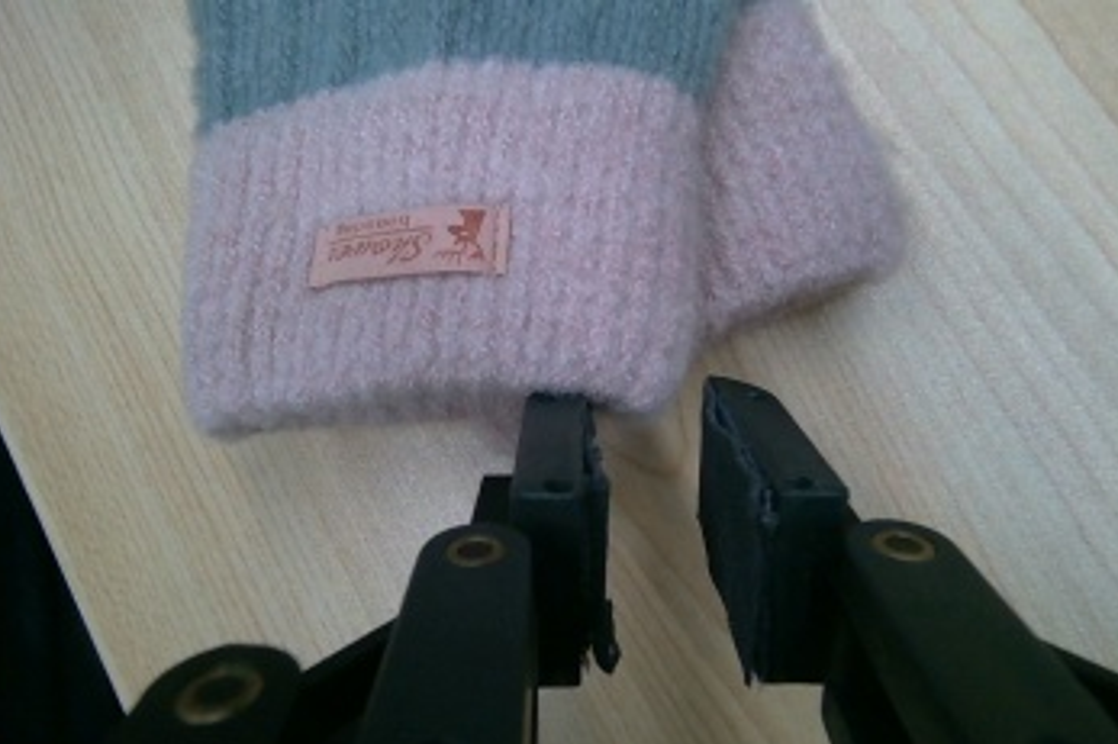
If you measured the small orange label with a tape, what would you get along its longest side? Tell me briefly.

That's around 3.0 cm.

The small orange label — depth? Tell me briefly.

Roughly 10.8 cm from the viewpoint.

